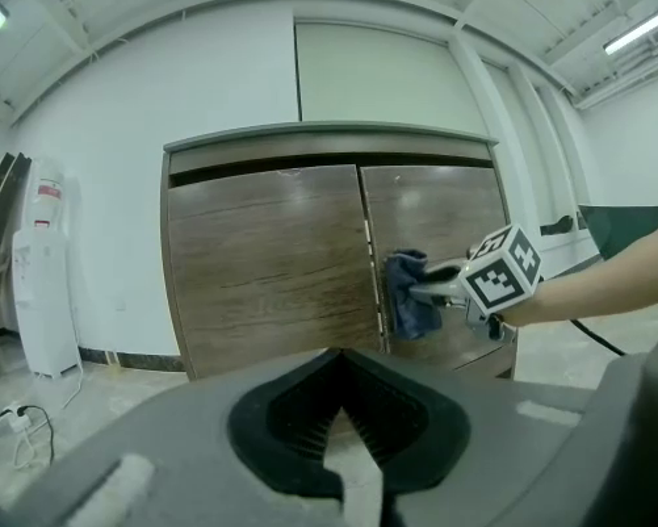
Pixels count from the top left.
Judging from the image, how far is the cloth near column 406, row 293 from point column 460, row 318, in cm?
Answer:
Roughly 17 cm
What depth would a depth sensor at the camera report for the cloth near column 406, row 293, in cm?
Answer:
Roughly 32 cm
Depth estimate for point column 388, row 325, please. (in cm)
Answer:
Roughly 35 cm
